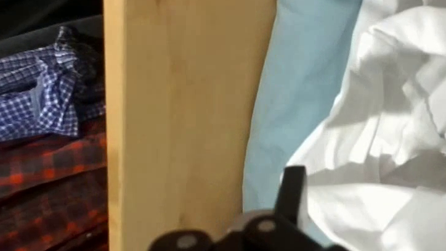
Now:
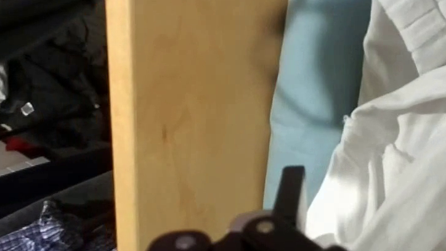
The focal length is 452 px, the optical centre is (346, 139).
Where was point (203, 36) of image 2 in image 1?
out of view
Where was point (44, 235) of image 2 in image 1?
[59, 60]
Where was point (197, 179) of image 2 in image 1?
[190, 48]
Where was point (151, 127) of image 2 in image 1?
out of view
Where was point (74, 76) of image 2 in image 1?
out of view
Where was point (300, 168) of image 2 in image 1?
on the gripper
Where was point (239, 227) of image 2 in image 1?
on the gripper
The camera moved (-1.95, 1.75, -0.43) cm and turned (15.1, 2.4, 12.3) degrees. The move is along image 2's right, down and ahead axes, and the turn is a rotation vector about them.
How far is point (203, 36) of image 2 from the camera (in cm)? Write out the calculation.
Match in image 1: out of view, so can't triangulate
Depth by eye ≈ 27.2 cm
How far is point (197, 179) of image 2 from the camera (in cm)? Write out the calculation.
Match in image 1: (190, 48)
Lens distortion: small
Without the rotation = (190, 48) rotated by (-15.1, -2.4, -12.3) degrees = (167, 205)
Shift in x = 167 - 197 = -30 px
Pixels from centre = 167 - 346 = -179 px
Depth = (focal length * move right - pixels from centre * move ahead) / shift = (452 * (-1.95) - (-179) * (-0.43)) / (-30) = (-881.4 - 76.97) / (-30) = -958.37 / (-30) = 31.9 cm
